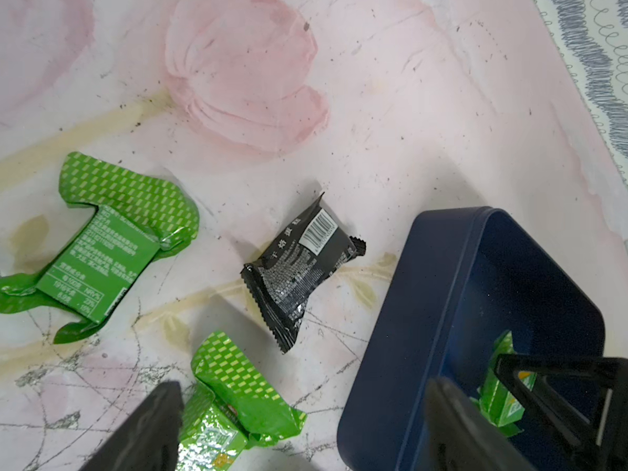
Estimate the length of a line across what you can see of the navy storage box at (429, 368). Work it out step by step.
Physical size ≈ 20.4 cm
Endpoints: (343, 459), (543, 250)
Size in pixels = sqrt((543 - 343)^2 + (459 - 250)^2) = 289 px
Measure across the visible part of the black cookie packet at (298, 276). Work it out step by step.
Physical size ≈ 6.7 cm
Endpoints: (261, 312), (346, 233)
Size in pixels = sqrt((346 - 261)^2 + (312 - 233)^2) = 116 px
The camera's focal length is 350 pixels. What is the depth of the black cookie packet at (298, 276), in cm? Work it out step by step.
Distance = focal length * physical size / size in pixels = 350 * 6.7 / 116 = 20.2 cm
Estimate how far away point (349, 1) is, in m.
0.266
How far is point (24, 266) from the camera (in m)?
0.160
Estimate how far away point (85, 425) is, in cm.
16.7
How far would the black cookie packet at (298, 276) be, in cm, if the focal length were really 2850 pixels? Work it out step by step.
Distance = focal length * physical size / size in pixels = 2850 * 6.7 / 116 = 164.6 cm
